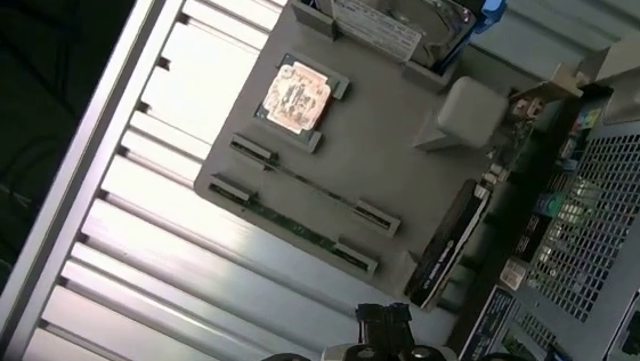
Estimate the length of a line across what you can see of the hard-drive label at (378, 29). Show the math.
Physical size ≈ 6.1 cm
Opposite edges: (332, 5), (415, 49)
Size in pixels = √((415 - 332)² + (49 - 5)²) = 94 px
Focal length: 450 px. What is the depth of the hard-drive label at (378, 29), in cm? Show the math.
Depth = focal length × physical size / size in pixels = 450 × 6.1 / 94 = 29.2 cm
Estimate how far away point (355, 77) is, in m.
0.36
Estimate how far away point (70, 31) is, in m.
1.14
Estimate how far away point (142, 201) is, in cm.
36.8
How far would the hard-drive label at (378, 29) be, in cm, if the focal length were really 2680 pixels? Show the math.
Depth = focal length × physical size / size in pixels = 2680 × 6.1 / 94 = 173.9 cm
